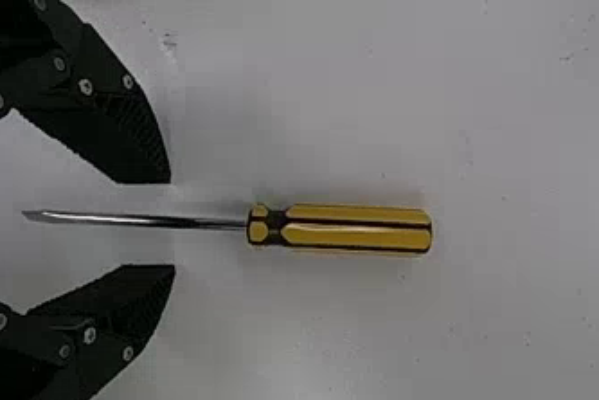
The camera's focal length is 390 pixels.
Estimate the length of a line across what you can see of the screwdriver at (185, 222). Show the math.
Physical span ≈ 18.4 cm
Edge pixels: (25, 215), (432, 233)
Apparent span = √((432 - 25)² + (233 - 215)²) = 407 px
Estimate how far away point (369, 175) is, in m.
0.177
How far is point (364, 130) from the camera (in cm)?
17.5
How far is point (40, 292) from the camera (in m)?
0.186
